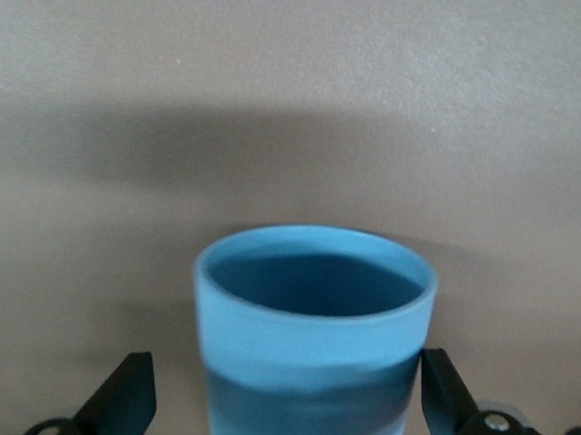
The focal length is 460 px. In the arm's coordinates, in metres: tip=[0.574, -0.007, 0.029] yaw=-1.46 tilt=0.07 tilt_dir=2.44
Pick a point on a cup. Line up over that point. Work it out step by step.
Cup: at (311, 302)
Going straight down, the gripper lands at: (289, 364)
Offset right in the image ≈ 0.007 m
Offset up in the image ≈ 0.015 m
Image right, in the arm's axes = (cos(yaw), sin(yaw)) = (cos(-1.46), sin(-1.46)) = (0.111, -0.994)
Image up, in the arm's axes = (-sin(yaw), cos(yaw)) = (0.994, 0.111)
Move = offset right * image right + offset up * image up = 0.007 * (0.111, -0.994) + 0.015 * (0.994, 0.111) = (0.016, -0.005) m
New position = tip + move = (0.574, -0.007) + (0.016, -0.005) = (0.590, -0.012) m
Length of the move = sqrt(0.016^2 + (-0.005)^2) = 0.017 m
Lined up already (within 0.02 m)? 0.017 < 0.02, so yes
